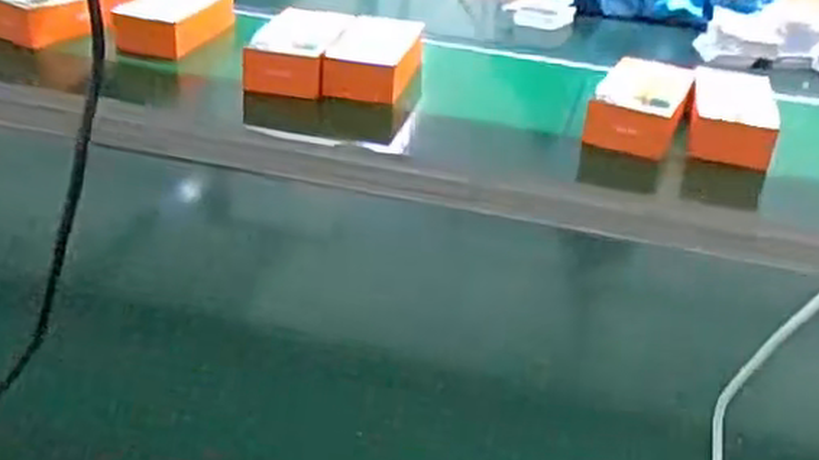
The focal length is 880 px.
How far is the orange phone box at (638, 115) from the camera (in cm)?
112.8
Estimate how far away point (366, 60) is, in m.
1.172
